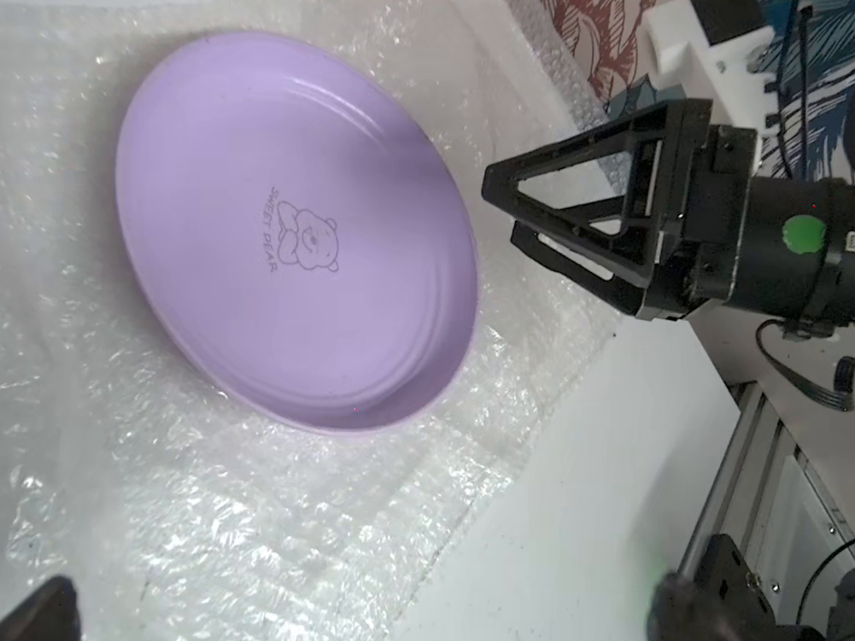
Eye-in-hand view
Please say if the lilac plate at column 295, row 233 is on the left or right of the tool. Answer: left
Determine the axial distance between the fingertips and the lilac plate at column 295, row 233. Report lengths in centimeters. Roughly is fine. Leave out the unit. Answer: 21
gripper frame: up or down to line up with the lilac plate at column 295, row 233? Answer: down
